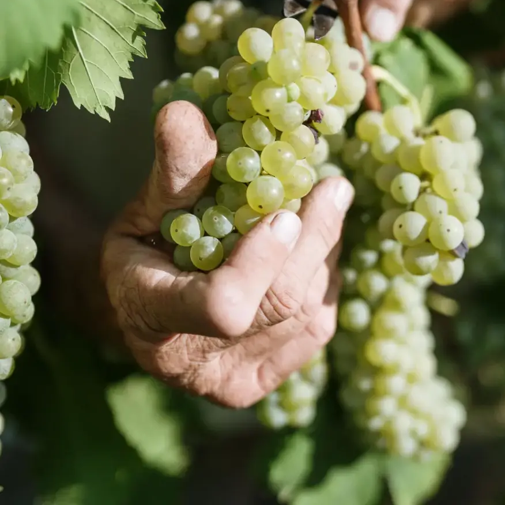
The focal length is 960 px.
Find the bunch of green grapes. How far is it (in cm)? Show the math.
Pixel: (264, 135)
Edges: (188, 270), (316, 43)
Apparent size = sqrt((316 - 188)^2 + (270 - 43)^2) = 261 px
Physical size: about 10.2 cm
Depth = focal length * physical size / apparent size = 960 * 10.2 / 261 = 37.5 cm
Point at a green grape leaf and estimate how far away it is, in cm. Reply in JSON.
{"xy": [108, 35], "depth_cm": 37.6}
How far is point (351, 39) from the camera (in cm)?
42.2
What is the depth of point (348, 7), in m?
0.405
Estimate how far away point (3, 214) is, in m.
0.369
